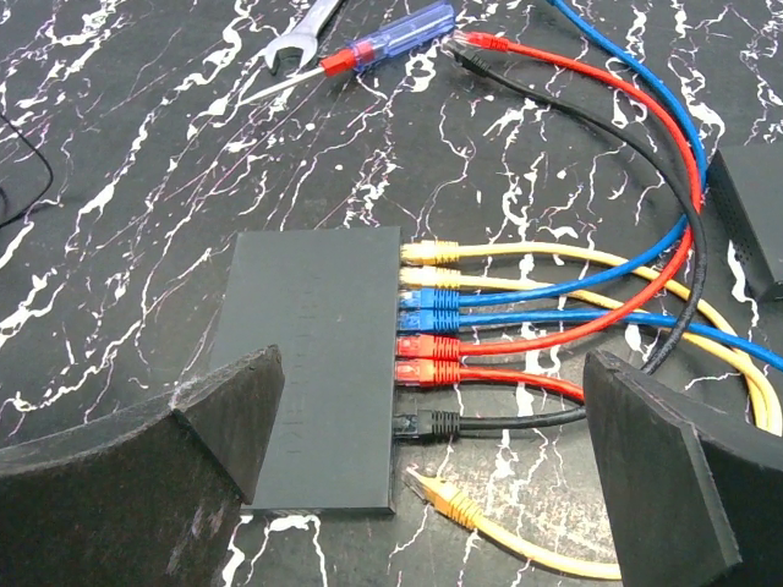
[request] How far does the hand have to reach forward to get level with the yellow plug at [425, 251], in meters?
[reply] 0.143 m
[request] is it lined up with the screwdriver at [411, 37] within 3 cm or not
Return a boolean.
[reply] False
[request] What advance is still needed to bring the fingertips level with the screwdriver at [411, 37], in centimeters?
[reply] 35.0 cm
